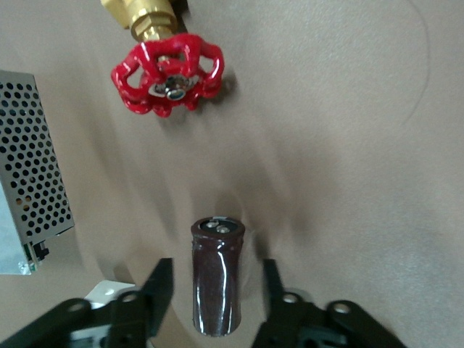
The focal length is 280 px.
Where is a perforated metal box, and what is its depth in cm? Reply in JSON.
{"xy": [32, 196], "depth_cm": 17.7}
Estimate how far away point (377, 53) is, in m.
0.129
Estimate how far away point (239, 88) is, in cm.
14.9
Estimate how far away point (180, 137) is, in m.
0.165
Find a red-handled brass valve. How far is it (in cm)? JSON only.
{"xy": [167, 76], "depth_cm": 11.5}
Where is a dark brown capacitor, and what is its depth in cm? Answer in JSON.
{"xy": [216, 278], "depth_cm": 14.9}
